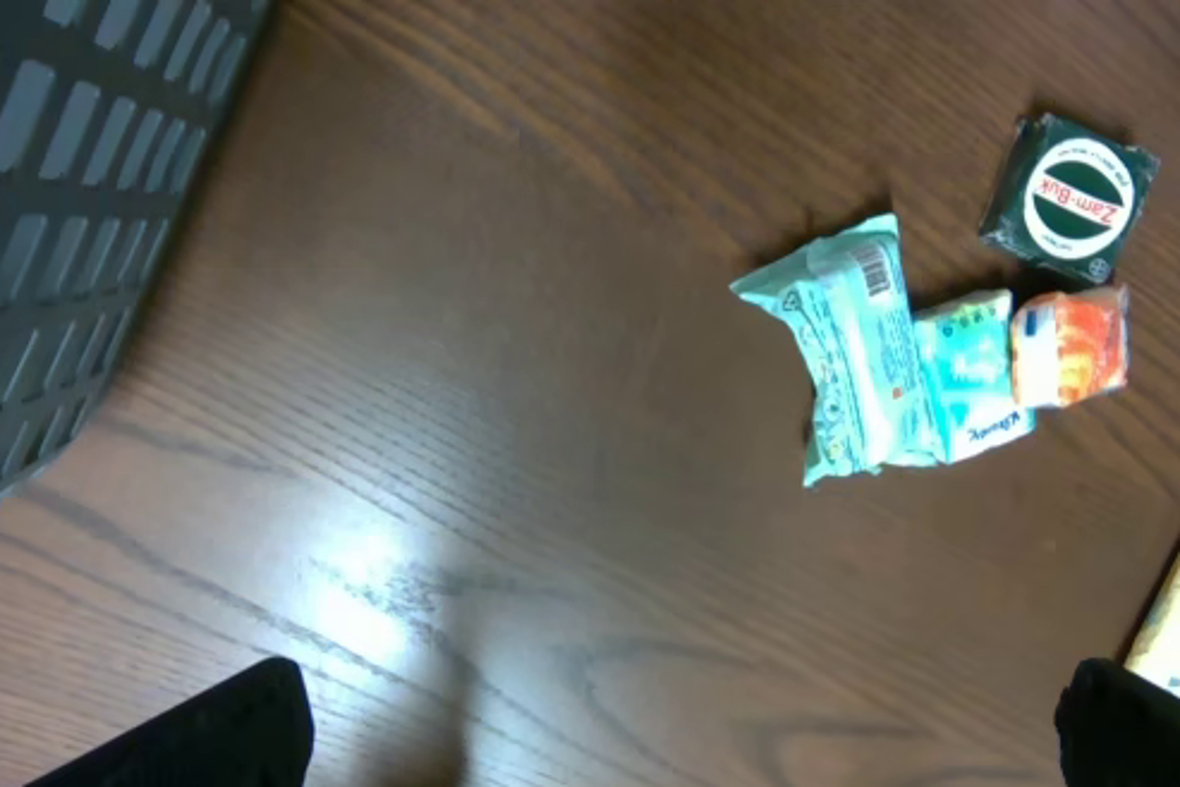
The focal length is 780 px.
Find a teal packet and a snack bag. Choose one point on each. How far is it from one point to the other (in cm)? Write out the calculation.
Teal packet: at (834, 288), depth ~ 34.8 cm
Snack bag: at (1068, 326), depth ~ 35.3 cm
Offset across the image ~ 11.0 cm
Depth offset = 35.3 - 34.8 = 0.5 cm
Distance = sqrt(offset across the image**2 + depth offset**2) = sqrt(11.0**2 + 0.5**2) = 11.0 cm
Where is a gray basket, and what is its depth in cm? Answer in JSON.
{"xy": [68, 92], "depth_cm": 20.0}
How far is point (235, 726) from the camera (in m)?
0.079
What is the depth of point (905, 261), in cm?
38.6
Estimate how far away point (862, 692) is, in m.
0.432
